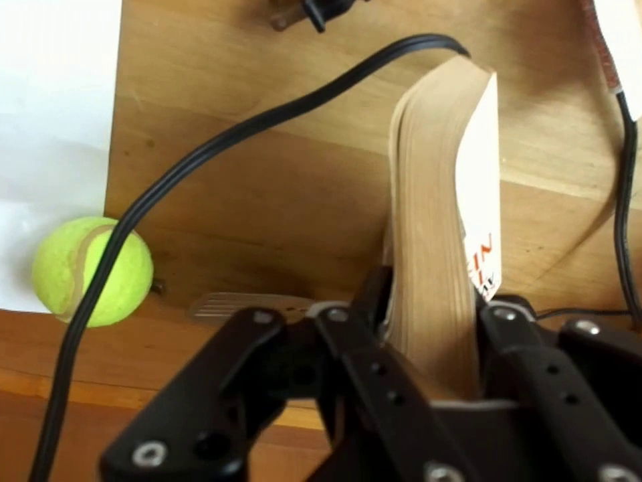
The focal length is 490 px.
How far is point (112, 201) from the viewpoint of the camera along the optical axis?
0.289 metres

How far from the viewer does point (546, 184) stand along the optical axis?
276 millimetres

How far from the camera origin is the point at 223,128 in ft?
0.841

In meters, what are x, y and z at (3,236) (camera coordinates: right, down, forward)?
(-0.187, -0.003, 0.288)

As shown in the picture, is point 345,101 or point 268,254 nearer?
point 345,101

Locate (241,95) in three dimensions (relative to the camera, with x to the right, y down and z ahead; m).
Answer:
(-0.039, -0.072, 0.244)

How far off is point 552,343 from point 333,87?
150 mm

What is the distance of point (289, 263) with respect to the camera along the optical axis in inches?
12.69

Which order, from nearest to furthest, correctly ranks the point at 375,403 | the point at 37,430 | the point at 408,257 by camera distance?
the point at 375,403 → the point at 408,257 → the point at 37,430

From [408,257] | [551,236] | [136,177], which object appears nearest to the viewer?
[408,257]

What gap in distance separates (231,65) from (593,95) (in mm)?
176

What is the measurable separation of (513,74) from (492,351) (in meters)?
0.163

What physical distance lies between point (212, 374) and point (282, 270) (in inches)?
8.87

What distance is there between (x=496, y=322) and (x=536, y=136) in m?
0.158

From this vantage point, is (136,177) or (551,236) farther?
(551,236)

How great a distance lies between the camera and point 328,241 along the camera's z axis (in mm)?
309

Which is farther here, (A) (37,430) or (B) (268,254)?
(A) (37,430)

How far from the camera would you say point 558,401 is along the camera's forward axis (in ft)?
0.293

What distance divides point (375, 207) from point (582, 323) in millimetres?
173

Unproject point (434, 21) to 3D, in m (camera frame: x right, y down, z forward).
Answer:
(0.050, -0.097, 0.218)

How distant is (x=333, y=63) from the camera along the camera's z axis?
9.13 inches

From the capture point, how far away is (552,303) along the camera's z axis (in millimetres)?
342

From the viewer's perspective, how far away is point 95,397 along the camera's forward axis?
40.9 centimetres
